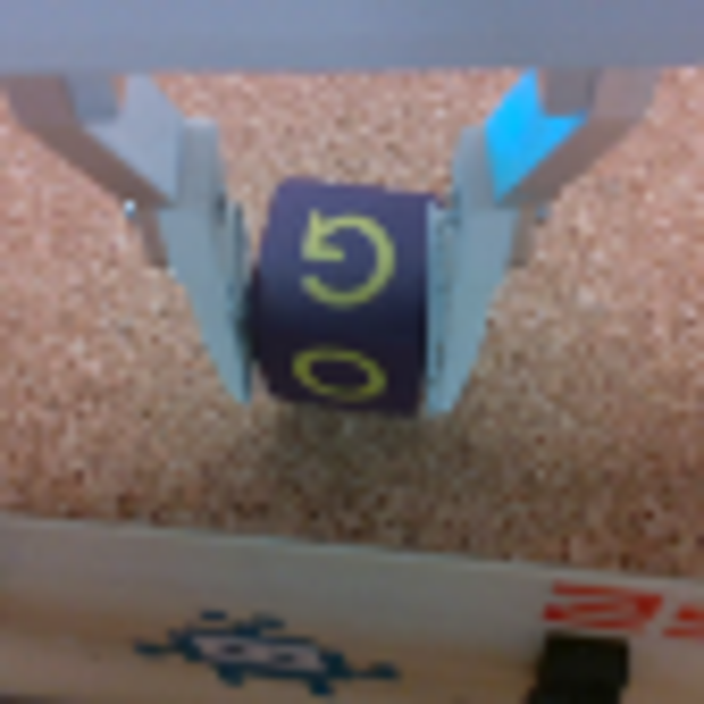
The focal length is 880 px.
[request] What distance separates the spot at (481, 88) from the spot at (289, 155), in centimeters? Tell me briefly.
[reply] The estimated distance from the spot at (289, 155) to the spot at (481, 88) is 6.5 centimeters.
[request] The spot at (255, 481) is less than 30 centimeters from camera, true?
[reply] Yes
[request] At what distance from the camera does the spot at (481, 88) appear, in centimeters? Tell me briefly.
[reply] The spot at (481, 88) appears at a camera distance of 27.8 centimeters.
